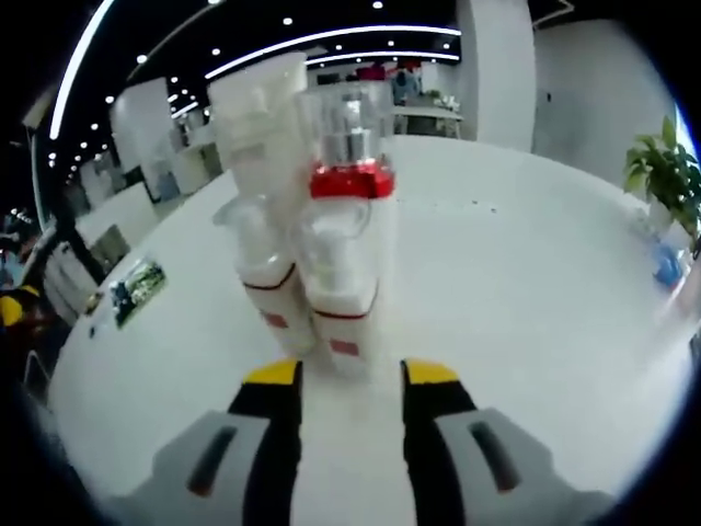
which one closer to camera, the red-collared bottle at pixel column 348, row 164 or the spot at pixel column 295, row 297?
the red-collared bottle at pixel column 348, row 164
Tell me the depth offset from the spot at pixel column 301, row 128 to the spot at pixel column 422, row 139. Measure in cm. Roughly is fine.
roughly 60cm
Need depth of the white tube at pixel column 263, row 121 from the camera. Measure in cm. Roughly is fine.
roughly 9cm
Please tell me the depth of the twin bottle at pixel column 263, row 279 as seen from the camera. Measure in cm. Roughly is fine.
roughly 11cm
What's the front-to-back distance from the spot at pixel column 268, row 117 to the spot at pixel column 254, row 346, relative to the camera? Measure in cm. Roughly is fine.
roughly 8cm
